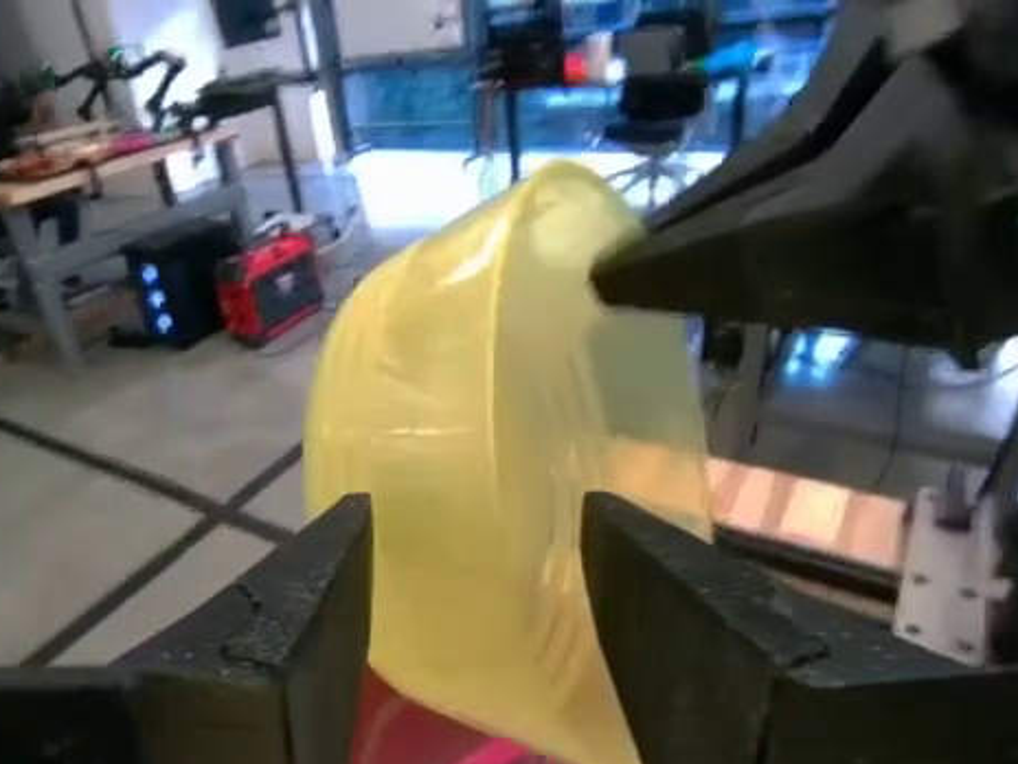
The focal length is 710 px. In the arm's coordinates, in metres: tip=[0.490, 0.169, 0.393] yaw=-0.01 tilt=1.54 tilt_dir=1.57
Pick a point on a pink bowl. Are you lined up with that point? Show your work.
Pink bowl: pixel (459, 754)
Spot straight below the gripper: (481, 566)
Error right in the picture ≈ -0.011 m
Error up in the picture ≈ 0.106 m (as if seen from straight overhead; perspective puts the point's pixel below the landing spot)
Picture right, in the arm's axes = (cos(yaw), sin(yaw)) = (cos(-0.01), sin(-0.01)) = (1.000, -0.010)
Picture up, in the arm's axes = (-sin(yaw), cos(yaw)) = (0.010, 1.000)
Move = error right × picture right + error up × picture up = -0.011 × (1.000, -0.010) + 0.106 × (0.010, 1.000) = (-0.010, 0.106) m
New position = tip + move = (0.490, 0.169) + (-0.010, 0.106) = (0.480, 0.275) m
Length of the move = √((-0.010)² + 0.106²) = 0.106 m
Lined up (within 0.02 m)? 0.106 ≥ 0.02, so no
